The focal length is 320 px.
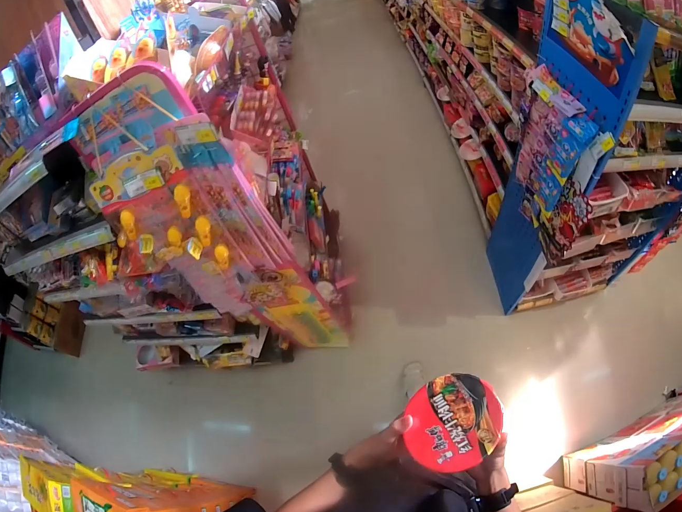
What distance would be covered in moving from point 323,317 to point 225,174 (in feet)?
2.642

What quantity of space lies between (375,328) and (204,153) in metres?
1.381

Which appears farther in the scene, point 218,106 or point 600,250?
point 600,250

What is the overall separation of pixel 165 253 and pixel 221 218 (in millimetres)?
148

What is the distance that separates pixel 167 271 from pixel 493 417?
786mm

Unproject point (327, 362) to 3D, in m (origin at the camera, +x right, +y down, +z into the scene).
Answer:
(-0.072, 0.557, 1.614)

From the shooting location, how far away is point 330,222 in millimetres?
1588

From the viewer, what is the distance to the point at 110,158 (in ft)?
1.551

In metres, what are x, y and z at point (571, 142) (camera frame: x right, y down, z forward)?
(0.582, -0.285, 0.616)

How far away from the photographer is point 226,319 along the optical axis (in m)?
1.216

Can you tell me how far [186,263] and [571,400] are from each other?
1.727 m

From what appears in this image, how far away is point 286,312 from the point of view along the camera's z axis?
1.133 meters

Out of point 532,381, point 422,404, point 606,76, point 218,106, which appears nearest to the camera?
point 422,404

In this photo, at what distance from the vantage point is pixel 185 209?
1.858 feet

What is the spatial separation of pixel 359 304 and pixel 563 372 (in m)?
1.196

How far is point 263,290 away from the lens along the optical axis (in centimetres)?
91.7

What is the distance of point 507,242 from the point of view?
50.70 inches

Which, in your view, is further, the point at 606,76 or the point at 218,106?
the point at 218,106

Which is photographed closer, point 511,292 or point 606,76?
point 606,76

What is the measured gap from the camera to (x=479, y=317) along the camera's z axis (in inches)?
60.31

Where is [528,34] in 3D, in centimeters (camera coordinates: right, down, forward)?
(76.5, -92.1, 91.7)

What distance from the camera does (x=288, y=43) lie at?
318.8 cm

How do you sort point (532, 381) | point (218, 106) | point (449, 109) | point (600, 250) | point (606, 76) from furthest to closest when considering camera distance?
point (449, 109), point (532, 381), point (600, 250), point (218, 106), point (606, 76)
